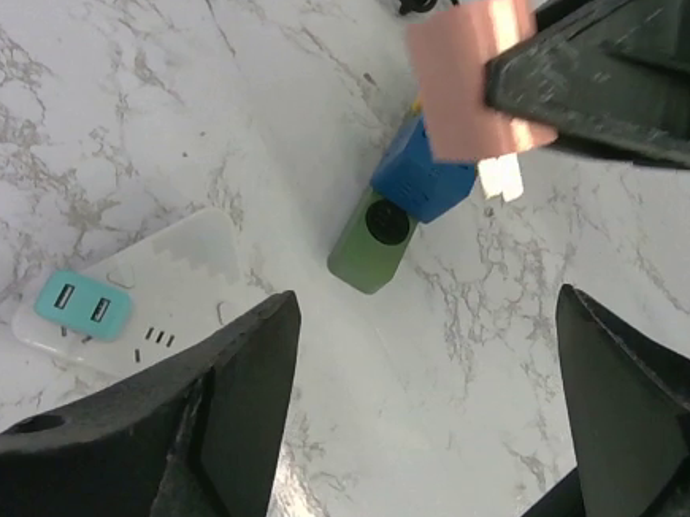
To crop this photo so the plug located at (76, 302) stays in but the green socket block located at (365, 257) is cut off, which side should I trim from, left or right? right
If the image were mirrored left-to-right, which side would the plug be on relative to the green socket block located at (365, 257), left or right? right
If they were matching objects, which would take up fewer pixels in this wrist-camera shot, the green socket block located at (365, 257) or the plug? the green socket block
If the gripper traveled in a straight line from the camera to each object, which trip would be longer, the green socket block located at (365, 257) or the plug? the green socket block
